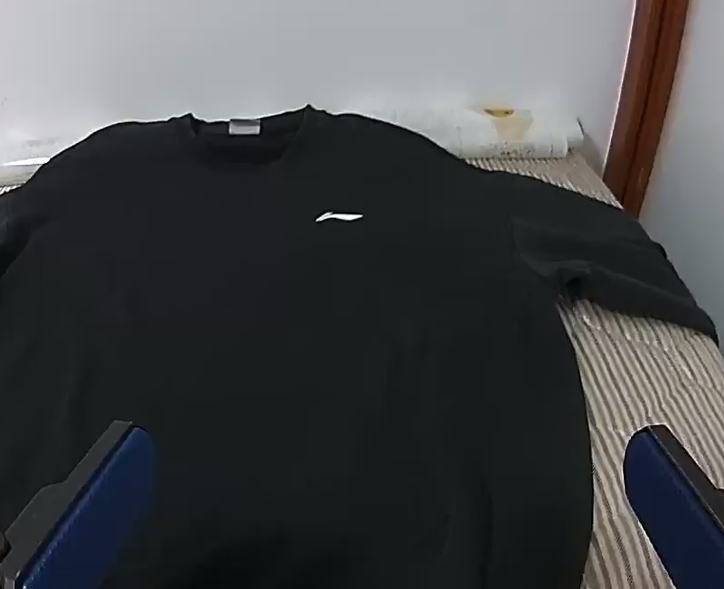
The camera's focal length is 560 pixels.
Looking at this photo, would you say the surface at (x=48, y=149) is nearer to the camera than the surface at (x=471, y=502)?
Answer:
No
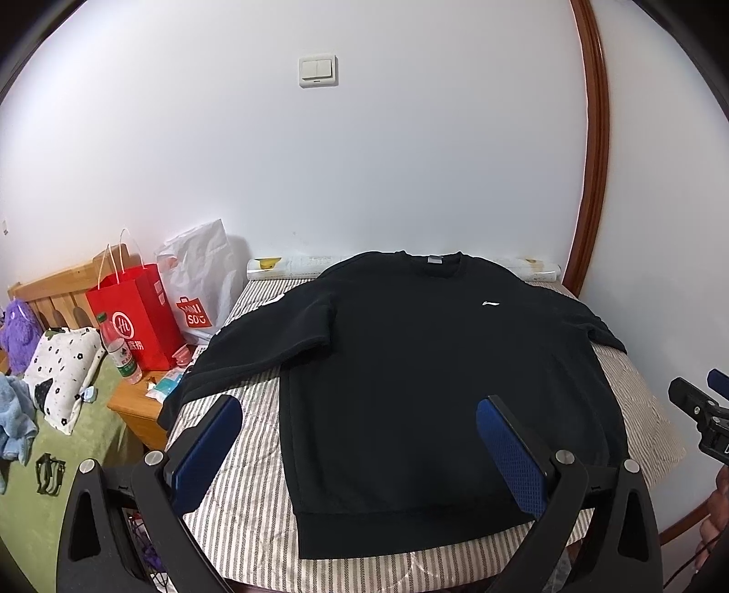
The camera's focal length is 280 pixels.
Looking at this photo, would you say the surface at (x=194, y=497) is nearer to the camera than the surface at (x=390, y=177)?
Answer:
Yes
